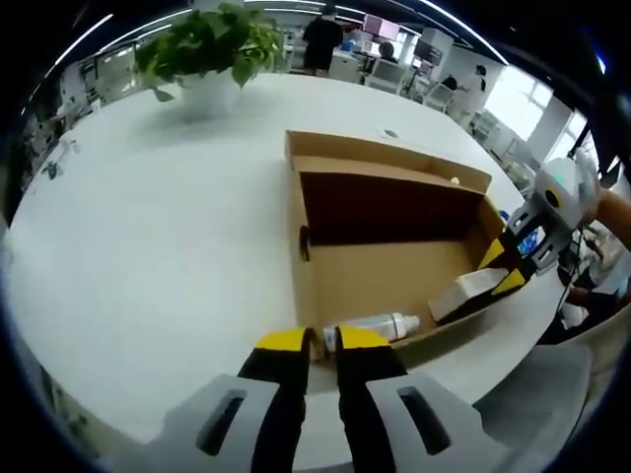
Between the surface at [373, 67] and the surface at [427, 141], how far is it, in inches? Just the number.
85.3
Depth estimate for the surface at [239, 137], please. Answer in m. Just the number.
0.354
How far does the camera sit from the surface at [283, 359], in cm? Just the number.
7.7
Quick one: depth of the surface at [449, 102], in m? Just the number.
2.397
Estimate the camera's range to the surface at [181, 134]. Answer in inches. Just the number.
13.4
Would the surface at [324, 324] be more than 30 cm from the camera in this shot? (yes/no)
No
